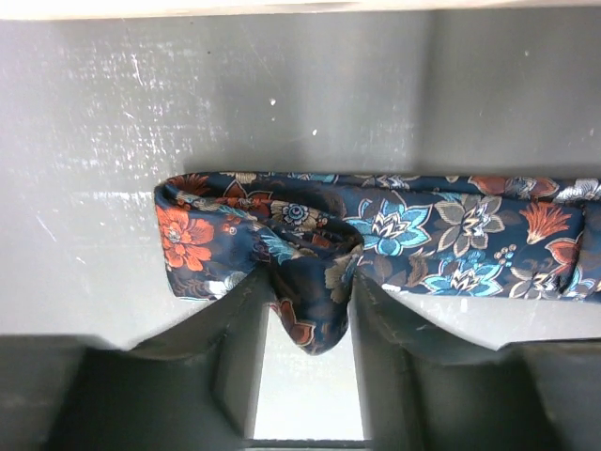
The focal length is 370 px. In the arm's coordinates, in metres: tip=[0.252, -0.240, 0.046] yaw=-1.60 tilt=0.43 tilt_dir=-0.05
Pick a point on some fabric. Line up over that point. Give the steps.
Fabric: at (518, 237)
Going straight down, the gripper lands at: (307, 273)
Error right in the picture ~ 0.095 m
Error up in the picture ~ 0.006 m
Picture right, in the arm's axes = (cos(yaw), sin(yaw)) = (cos(-1.60), sin(-1.60)) = (-0.029, -1.000)
Picture up, in the arm's axes = (-sin(yaw), cos(yaw)) = (1.000, -0.029)
Move = error right * picture right + error up * picture up = 0.095 * (-0.029, -1.000) + 0.006 * (1.000, -0.029) = (0.003, -0.095) m
Target = tip + move = (0.252, -0.240) + (0.003, -0.095) = (0.255, -0.335) m
Distance to move = sqrt(0.003**2 + (-0.095)**2) = 0.095 m
Lined up before the move (within 0.02 m)? 0.095 >= 0.02, so no
